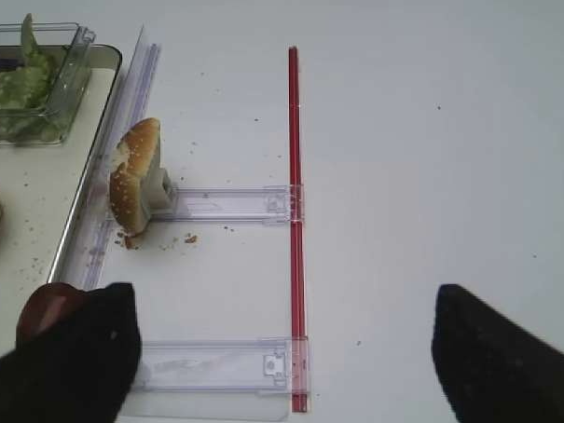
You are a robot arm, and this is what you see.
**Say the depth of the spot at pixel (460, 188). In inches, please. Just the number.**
16.5

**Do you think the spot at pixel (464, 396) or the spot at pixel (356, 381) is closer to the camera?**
spot at pixel (464, 396)

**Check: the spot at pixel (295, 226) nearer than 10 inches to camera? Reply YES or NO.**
NO

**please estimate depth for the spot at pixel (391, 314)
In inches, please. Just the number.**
13.9

